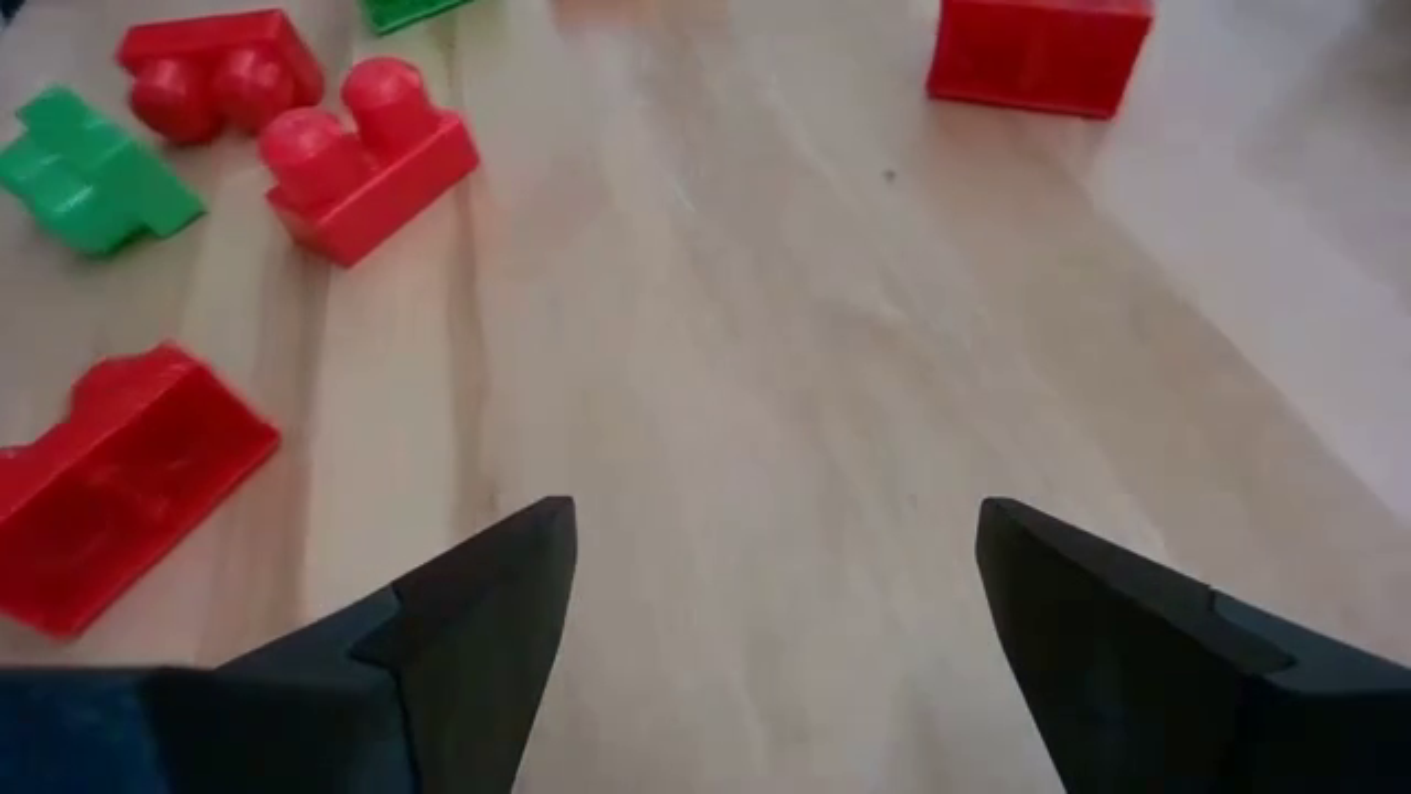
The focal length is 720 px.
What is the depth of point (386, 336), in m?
0.21
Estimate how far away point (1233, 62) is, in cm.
25.1
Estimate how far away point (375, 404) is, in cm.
20.0
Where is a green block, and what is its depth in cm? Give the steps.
Position in the image: (100, 190)
Endpoints: (55, 235), (129, 136)
Size in the image = sqrt((129 - 55)^2 + (235 - 136)^2) = 124 px
Physical size: about 4.1 cm
Distance = focal length * physical size / size in the image = 720 * 4.1 / 124 = 23.8 cm
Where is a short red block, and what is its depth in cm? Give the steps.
Position in the image: (360, 177)
Endpoints: (280, 219), (428, 102)
Size in the image = sqrt((428 - 280)^2 + (219 - 102)^2) = 189 px
Physical size: about 6.1 cm
Distance = focal length * physical size / size in the image = 720 * 6.1 / 189 = 23.2 cm
